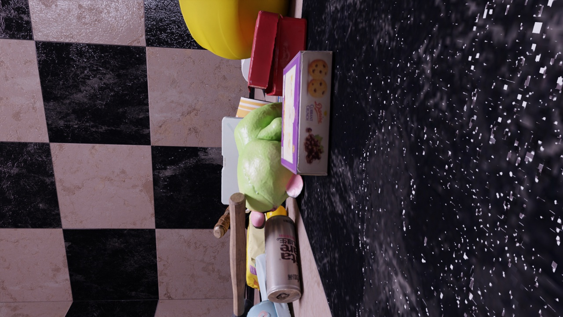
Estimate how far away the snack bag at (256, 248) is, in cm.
102.7
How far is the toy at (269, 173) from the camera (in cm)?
69.0
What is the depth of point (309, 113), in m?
0.511
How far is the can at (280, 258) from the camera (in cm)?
66.3
